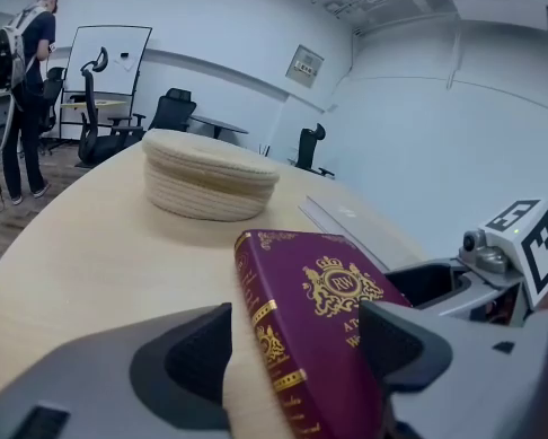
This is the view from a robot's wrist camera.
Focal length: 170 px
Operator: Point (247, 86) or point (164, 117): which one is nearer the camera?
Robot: point (164, 117)
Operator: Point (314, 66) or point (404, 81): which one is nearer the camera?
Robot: point (404, 81)
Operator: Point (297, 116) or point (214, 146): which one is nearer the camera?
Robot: point (214, 146)
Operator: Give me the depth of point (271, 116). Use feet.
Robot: roughly 7.9 ft
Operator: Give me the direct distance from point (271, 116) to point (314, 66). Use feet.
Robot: roughly 3.4 ft
